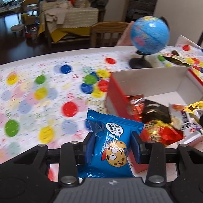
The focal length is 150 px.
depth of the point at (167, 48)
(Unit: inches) 28.5 inches
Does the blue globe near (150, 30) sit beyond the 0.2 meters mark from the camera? yes
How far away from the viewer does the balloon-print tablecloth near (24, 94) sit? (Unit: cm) 41.0 centimeters
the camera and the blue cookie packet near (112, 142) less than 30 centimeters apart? yes
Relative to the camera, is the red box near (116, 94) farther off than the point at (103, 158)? yes
